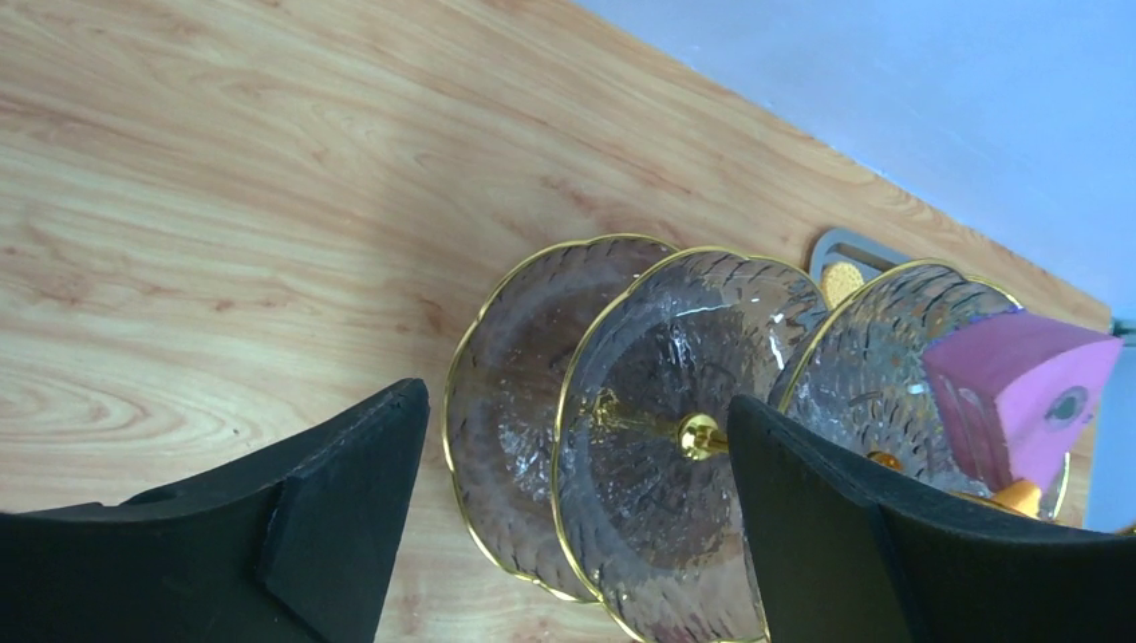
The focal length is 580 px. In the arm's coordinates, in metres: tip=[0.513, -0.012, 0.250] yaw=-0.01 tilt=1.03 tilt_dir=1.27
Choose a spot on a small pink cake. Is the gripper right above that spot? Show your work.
Small pink cake: pixel (1020, 369)
Spot straight below the gripper: (416, 384)
Offset right in the picture ≈ 0.133 m
Offset up in the picture ≈ 0.010 m
Picture right, in the arm's axes = (cos(yaw), sin(yaw)) = (cos(-0.01), sin(-0.01)) = (1.000, -0.010)
Picture up, in the arm's axes = (-sin(yaw), cos(yaw)) = (0.010, 1.000)
Move = offset right × picture right + offset up × picture up = 0.133 × (1.000, -0.010) + 0.010 × (0.010, 1.000) = (0.133, 0.009) m
Target = tip + move = (0.513, -0.012) + (0.133, 0.009) = (0.646, -0.003) m
Length of the move = √(0.133² + 0.009²) = 0.133 m
Lined up (within 0.02 m)? 0.133 ≥ 0.02, so no
